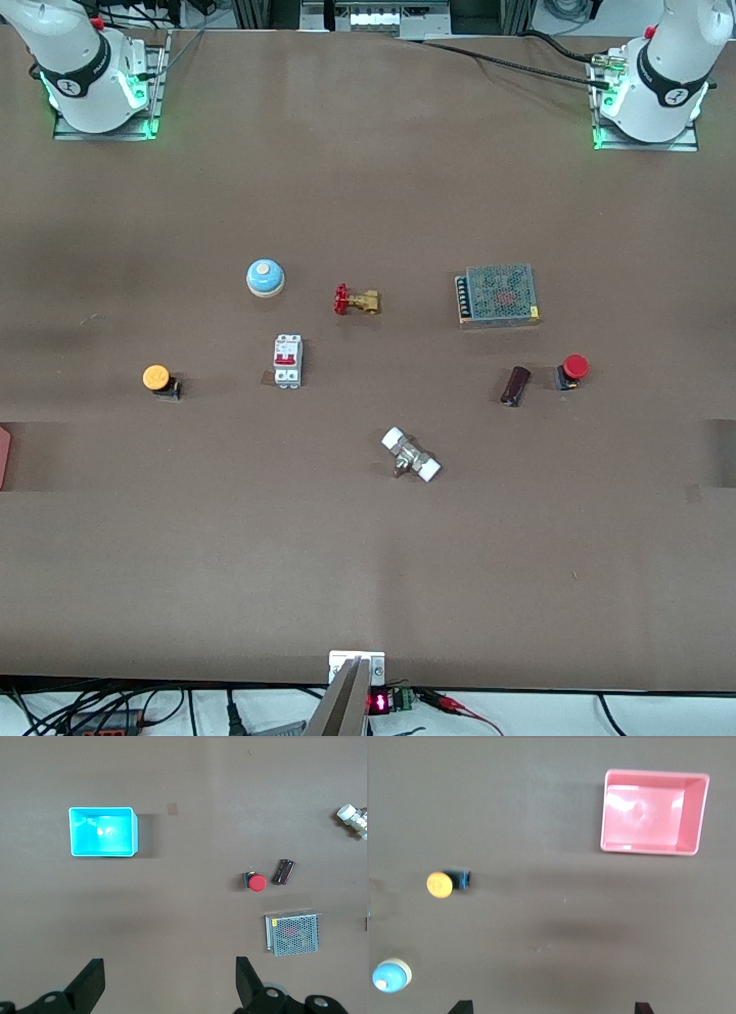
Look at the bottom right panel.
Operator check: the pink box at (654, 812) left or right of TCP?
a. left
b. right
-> b.
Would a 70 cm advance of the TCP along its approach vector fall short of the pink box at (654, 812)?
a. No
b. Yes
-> a.
